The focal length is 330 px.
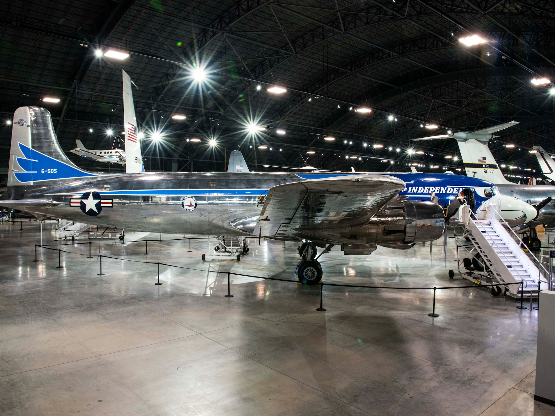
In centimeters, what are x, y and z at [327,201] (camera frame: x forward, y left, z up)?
(832, -124, 16)

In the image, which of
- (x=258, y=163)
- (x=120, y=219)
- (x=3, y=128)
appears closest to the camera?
(x=120, y=219)

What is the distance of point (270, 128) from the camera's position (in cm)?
4107

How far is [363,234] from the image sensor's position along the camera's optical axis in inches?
410

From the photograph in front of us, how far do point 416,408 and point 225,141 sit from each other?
145ft

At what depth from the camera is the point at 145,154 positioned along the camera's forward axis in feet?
146

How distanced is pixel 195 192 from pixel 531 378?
10.2m

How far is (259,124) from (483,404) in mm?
36962

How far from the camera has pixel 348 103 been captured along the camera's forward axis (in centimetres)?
3325

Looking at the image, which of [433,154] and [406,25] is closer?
[406,25]

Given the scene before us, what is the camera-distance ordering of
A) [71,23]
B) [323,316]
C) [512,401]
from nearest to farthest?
[512,401], [323,316], [71,23]

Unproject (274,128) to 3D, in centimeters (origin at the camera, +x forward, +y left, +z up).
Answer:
(4072, 33, 971)

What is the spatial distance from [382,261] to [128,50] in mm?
21635

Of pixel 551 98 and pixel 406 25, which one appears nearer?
pixel 406 25

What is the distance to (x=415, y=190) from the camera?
1466 centimetres

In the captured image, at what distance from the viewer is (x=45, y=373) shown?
5.35 metres

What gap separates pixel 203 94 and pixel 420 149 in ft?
131

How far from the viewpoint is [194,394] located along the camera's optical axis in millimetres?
4741

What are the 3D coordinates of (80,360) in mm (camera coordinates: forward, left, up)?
(5789, 3403, -2634)

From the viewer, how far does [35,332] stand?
702 cm

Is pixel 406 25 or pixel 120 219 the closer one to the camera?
pixel 120 219

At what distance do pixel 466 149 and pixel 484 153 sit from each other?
1337 mm

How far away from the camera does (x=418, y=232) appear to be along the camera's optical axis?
10.3 metres
